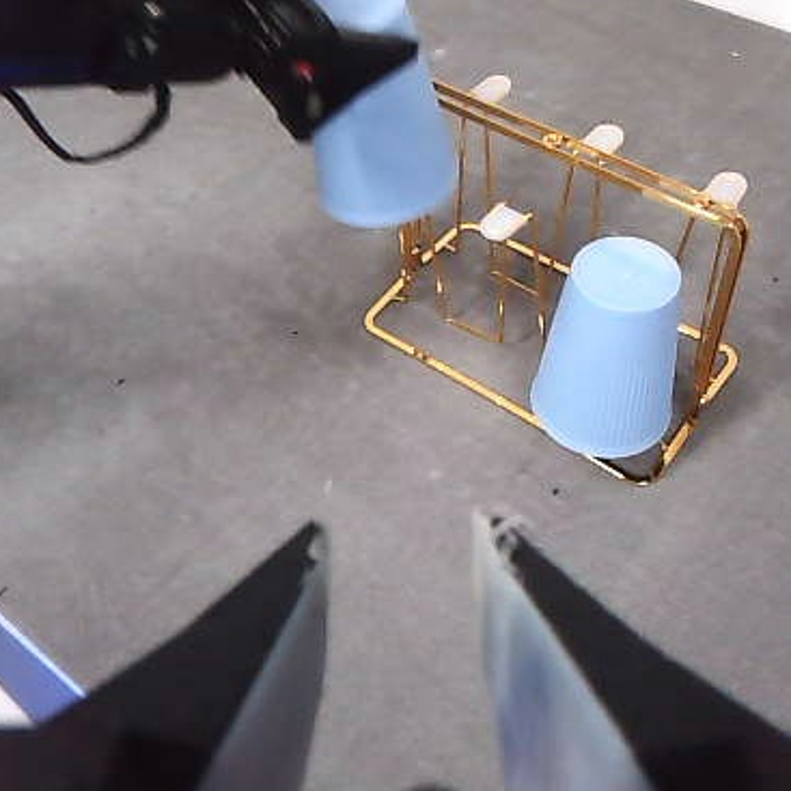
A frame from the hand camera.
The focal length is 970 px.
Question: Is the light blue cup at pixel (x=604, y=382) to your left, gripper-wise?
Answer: no

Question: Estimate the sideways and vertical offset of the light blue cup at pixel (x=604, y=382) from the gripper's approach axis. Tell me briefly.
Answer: Move 9.7 cm right and 12.3 cm down.

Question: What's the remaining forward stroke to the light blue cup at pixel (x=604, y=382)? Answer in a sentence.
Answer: To be level with the light blue cup at pixel (x=604, y=382), the gripper must still advance 36.2 cm.

